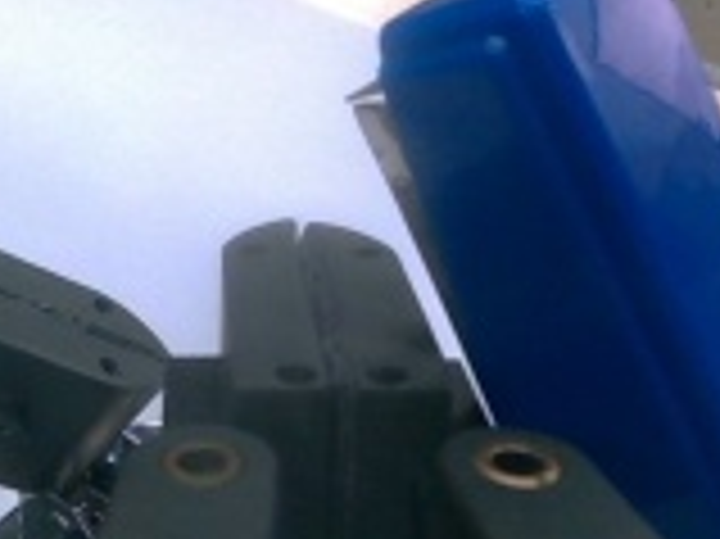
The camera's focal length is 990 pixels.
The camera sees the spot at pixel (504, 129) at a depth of 3.0 inches.
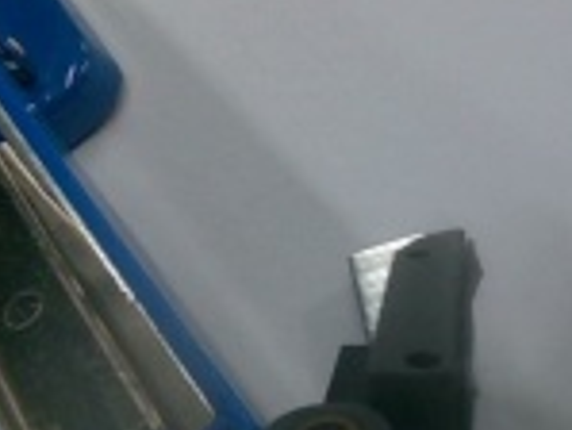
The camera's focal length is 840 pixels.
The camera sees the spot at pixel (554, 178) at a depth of 4.9 inches.
